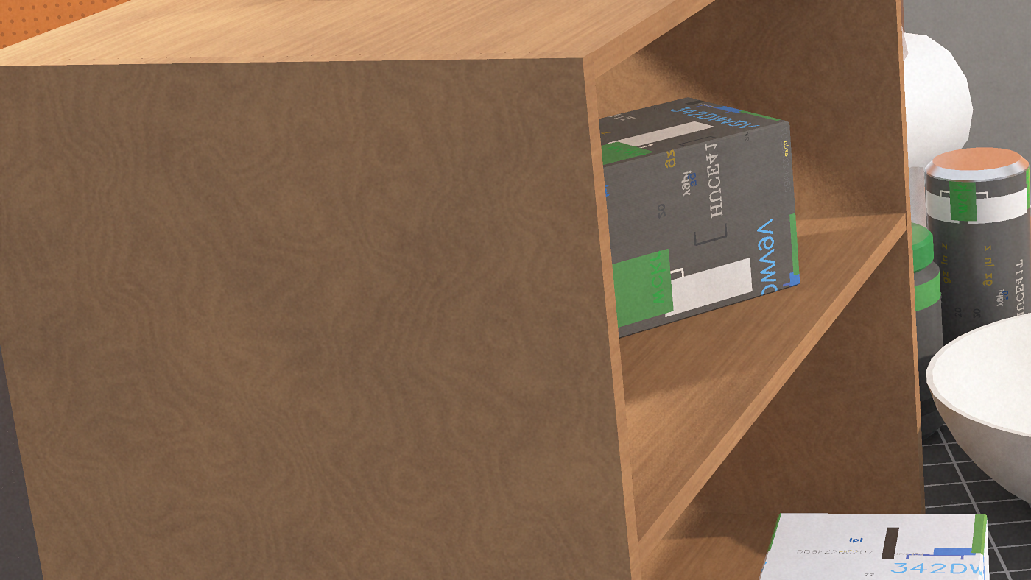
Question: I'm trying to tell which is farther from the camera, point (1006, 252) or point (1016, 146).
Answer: point (1016, 146)

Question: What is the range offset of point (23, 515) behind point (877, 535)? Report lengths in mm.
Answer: 2340 mm

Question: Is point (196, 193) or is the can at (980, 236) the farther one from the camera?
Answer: the can at (980, 236)

